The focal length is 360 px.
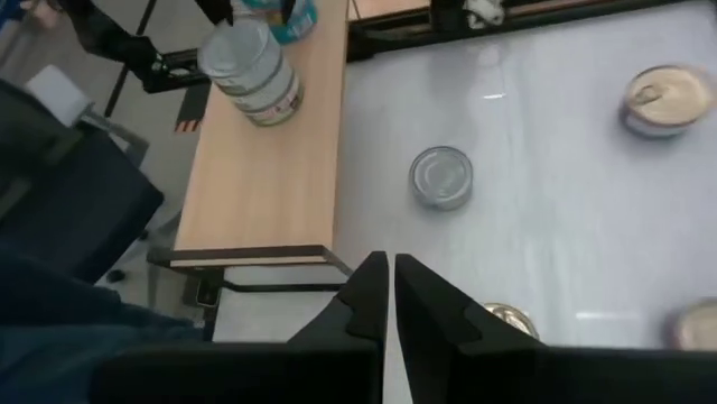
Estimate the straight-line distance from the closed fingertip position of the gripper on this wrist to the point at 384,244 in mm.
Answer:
406

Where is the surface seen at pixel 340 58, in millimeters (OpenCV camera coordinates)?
(-25, -185, 461)

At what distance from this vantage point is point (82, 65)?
241.8cm

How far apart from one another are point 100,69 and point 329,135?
2.672m

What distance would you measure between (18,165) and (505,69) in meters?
1.410

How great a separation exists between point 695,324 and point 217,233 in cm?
49.9

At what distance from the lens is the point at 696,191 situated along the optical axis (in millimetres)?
430

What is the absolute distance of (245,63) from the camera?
375 mm

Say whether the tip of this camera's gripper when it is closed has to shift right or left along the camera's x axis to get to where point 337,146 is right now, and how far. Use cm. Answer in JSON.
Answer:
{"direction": "left", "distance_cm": 3.6}

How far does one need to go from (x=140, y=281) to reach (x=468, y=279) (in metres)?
1.548

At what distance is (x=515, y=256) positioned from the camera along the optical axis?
0.459 metres

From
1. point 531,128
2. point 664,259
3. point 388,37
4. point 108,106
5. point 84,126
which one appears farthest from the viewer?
point 108,106

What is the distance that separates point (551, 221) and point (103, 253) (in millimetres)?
1183

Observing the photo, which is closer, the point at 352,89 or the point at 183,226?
the point at 183,226

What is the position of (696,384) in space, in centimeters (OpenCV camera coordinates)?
(3.4, 1.8, 3.6)

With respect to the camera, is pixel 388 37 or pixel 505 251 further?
pixel 388 37

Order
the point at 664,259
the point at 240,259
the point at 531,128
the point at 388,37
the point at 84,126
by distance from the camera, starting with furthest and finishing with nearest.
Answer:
the point at 84,126 > the point at 388,37 > the point at 531,128 > the point at 664,259 > the point at 240,259

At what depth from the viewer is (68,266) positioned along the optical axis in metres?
1.044

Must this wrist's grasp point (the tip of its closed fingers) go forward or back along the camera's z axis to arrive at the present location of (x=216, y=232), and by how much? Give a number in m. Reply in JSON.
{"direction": "forward", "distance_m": 0.303}

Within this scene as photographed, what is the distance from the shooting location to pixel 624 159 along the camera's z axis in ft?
1.531

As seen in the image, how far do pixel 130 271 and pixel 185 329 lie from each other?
0.787m

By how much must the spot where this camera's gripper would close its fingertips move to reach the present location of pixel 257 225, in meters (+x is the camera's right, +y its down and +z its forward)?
(-0.124, 0.004, 0.293)

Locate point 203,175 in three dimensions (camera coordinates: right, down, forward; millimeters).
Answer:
(-194, -36, 449)

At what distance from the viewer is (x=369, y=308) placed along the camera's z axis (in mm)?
69

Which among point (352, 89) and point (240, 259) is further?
point (352, 89)

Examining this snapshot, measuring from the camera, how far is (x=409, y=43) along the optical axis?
624mm

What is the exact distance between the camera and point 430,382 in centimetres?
7.1
